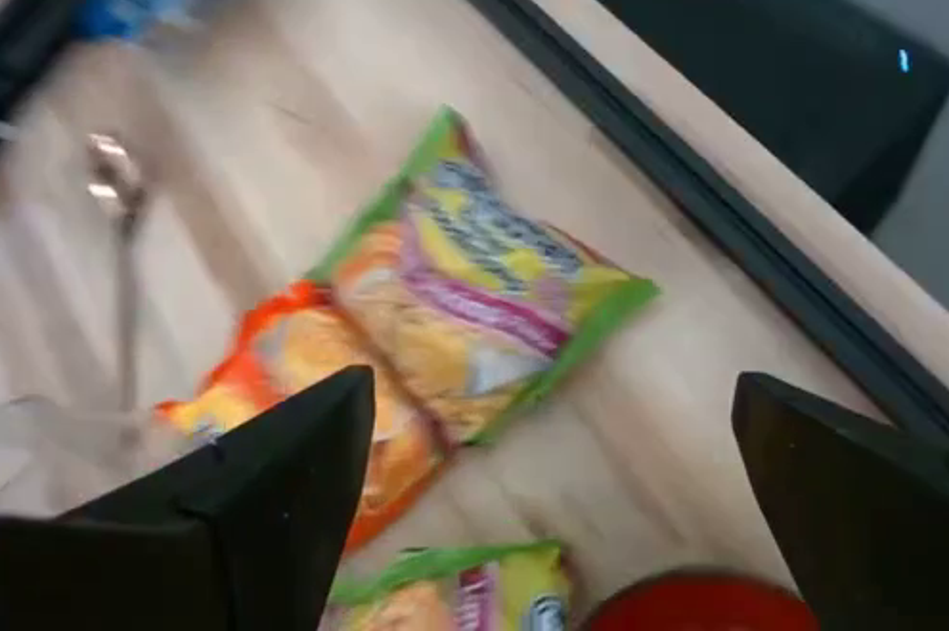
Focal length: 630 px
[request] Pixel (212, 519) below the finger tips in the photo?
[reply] Yes.
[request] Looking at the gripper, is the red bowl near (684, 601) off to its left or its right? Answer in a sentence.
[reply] The red bowl lies to the gripper's right.
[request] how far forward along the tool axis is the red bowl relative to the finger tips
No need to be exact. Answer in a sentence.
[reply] The approach-axis offset between the TCP and the red bowl is 62 millimeters.
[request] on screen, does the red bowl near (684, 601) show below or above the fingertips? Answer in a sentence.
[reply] In the picture, the red bowl near (684, 601) is below the fingertips.
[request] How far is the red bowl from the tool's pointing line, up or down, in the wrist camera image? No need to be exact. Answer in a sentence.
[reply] In the tool frame, the up-or-down offset from the tool line to the red bowl is 115 millimeters down.
